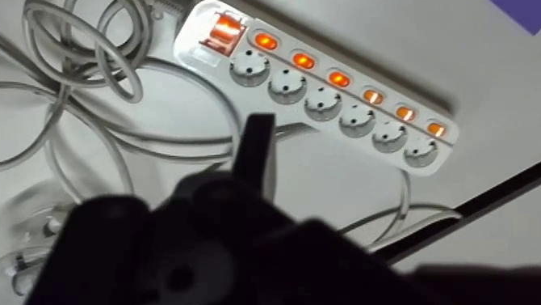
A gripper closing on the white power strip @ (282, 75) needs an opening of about 8 cm.
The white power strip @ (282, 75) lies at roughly 59 cm from the camera.
